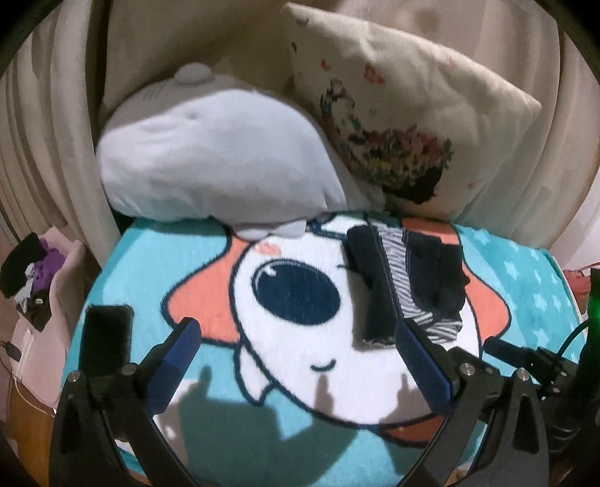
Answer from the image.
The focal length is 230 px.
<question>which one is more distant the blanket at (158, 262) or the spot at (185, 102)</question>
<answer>The blanket at (158, 262)</answer>
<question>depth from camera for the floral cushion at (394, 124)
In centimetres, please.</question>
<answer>22.9 centimetres</answer>
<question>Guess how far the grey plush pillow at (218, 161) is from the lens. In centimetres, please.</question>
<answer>23.6 centimetres</answer>
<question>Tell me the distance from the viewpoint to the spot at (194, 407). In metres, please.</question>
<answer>0.162 metres</answer>
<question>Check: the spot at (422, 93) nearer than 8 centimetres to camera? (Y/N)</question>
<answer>N</answer>
